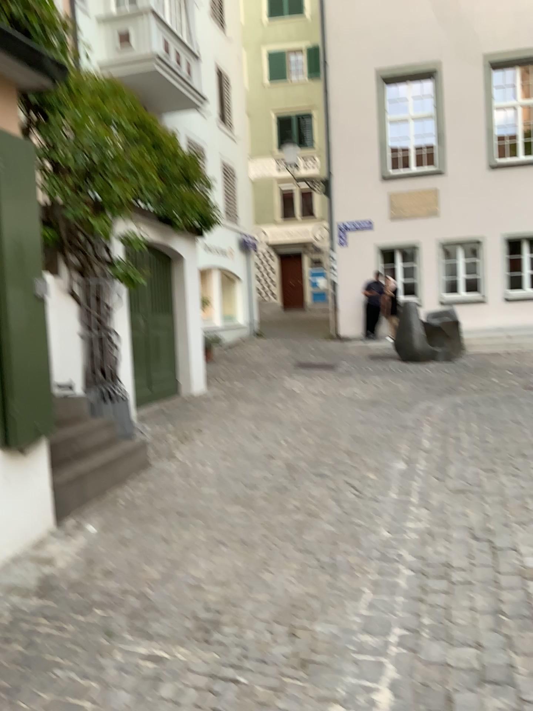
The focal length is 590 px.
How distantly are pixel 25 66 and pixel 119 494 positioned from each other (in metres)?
2.69

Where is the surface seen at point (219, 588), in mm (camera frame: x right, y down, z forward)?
(-236, 1152, 2914)

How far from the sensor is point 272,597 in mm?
2852

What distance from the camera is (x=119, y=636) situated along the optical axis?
8.30 ft

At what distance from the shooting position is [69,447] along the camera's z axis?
427 cm

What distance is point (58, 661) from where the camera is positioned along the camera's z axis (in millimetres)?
2379

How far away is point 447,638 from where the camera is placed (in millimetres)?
2484

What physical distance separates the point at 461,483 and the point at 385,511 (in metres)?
0.77

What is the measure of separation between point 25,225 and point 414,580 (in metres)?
2.76

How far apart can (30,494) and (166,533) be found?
81cm

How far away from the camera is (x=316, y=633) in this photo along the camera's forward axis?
257cm

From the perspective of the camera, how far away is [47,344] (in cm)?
359

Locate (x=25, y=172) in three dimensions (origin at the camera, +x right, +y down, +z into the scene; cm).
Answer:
(-131, -98, 320)

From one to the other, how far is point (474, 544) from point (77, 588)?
2138mm

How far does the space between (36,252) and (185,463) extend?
2.22 metres

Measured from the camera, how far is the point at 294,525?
3701mm

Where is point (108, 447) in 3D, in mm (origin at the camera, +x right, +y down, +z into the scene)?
(-1205, 709, 4500)

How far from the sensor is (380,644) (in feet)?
8.13
